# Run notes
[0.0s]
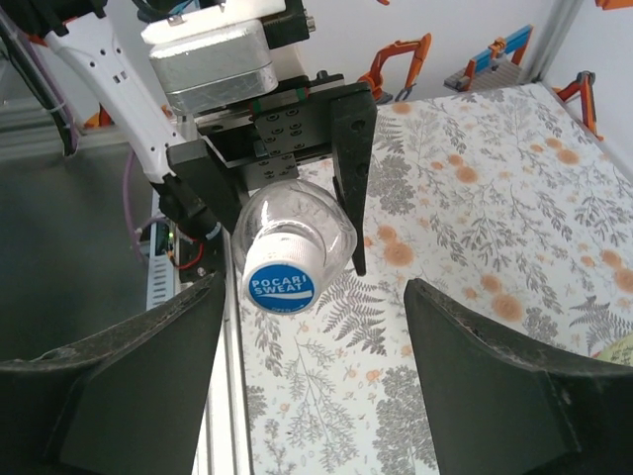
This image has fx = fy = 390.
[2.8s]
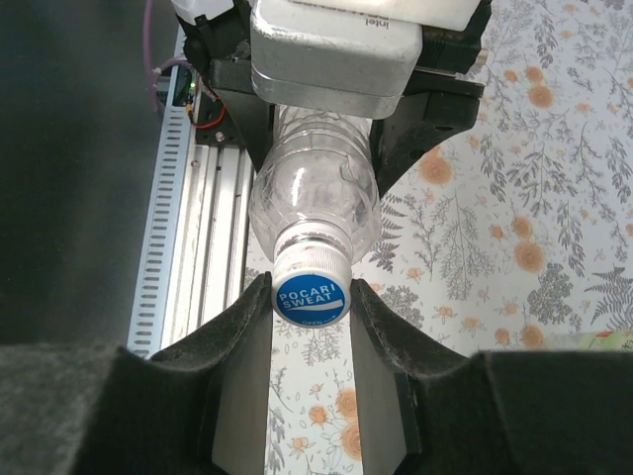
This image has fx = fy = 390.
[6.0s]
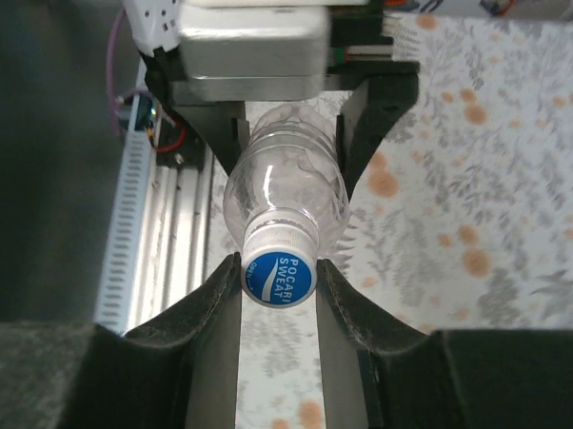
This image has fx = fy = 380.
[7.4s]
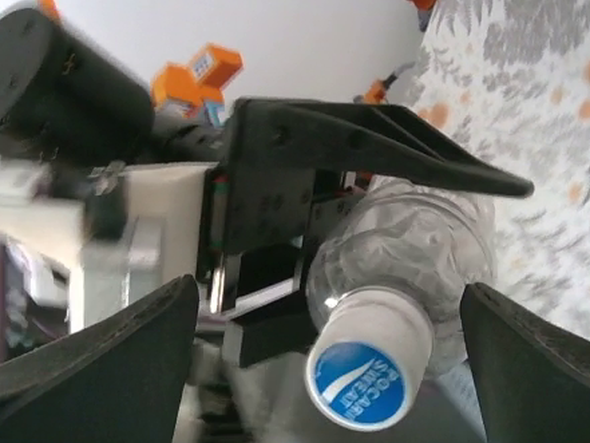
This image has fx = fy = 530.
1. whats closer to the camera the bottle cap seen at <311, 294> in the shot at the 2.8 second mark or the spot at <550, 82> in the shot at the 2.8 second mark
The bottle cap seen at <311, 294> in the shot at the 2.8 second mark
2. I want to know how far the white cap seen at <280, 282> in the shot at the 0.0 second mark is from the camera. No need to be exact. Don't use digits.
Fourteen centimetres
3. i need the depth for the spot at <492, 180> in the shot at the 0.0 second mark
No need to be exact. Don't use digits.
Seventy centimetres
